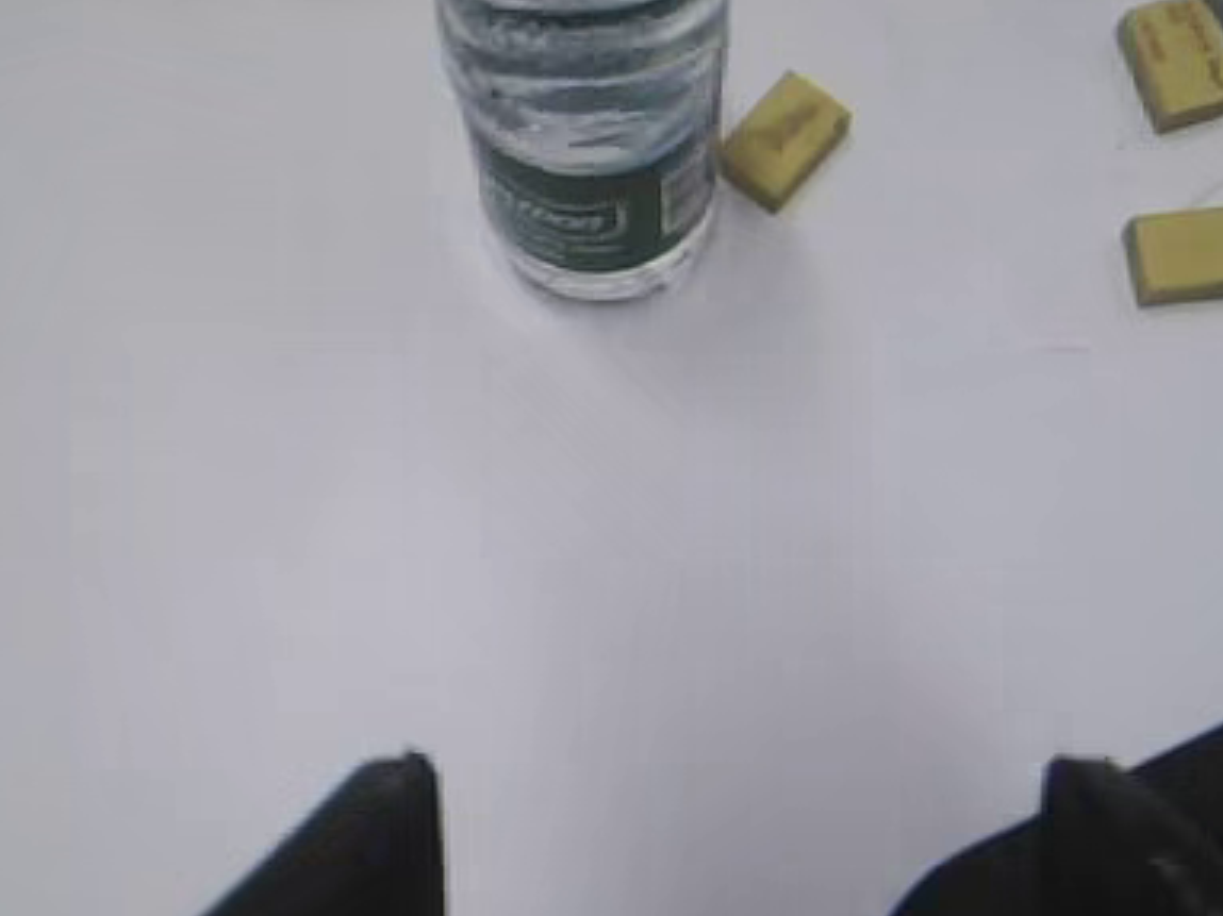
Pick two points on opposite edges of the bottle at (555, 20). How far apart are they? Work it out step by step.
Physical size ~ 5.4 cm
Opposite edges: (442, 20), (726, 20)
Apparent size = 726 - 442 = 284 px
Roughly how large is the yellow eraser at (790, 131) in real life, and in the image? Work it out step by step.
Physical size ~ 3.3 cm
Opposite edges: (742, 187), (824, 94)
Apparent size = sqrt((824 - 742)**2 + (187 - 94)**2) = 124 px
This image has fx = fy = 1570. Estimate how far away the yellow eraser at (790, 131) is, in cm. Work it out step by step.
Distance from the camera = focal length * physical size / apparent size = 1570 * 3.3 / 124 = 41.8 cm
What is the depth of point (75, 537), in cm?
38.0
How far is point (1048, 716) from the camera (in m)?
0.37
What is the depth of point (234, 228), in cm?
40.4
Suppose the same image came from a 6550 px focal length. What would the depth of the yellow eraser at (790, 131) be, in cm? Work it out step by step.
Distance from the camera = focal length * physical size / apparent size = 6550 * 3.3 / 124 = 174.3 cm
